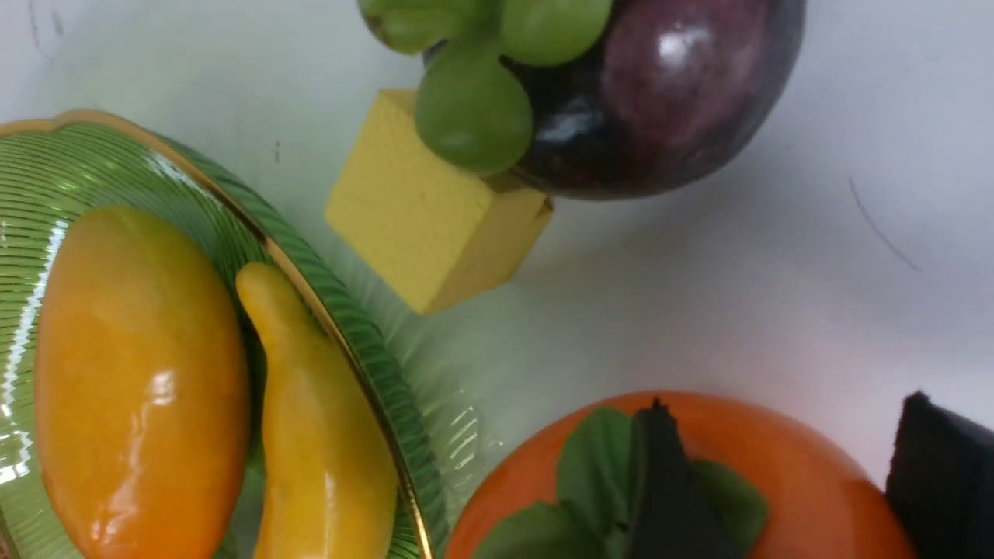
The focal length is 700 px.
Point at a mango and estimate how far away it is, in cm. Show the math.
Position in the image: (140, 362)
Endpoints: (33, 382), (248, 382)
Size in the image = 248 - 33 = 215 px
True size ≈ 6.2 cm
Distance = focal length × true size / size in the image = 700 × 6.2 / 215 = 20.2 cm
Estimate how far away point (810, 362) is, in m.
0.144
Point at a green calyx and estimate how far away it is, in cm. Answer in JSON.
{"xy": [474, 117], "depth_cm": 10.5}
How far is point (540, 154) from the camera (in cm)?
10.9
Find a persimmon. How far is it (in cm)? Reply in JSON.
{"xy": [833, 521], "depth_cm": 8.8}
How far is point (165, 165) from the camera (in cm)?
20.0
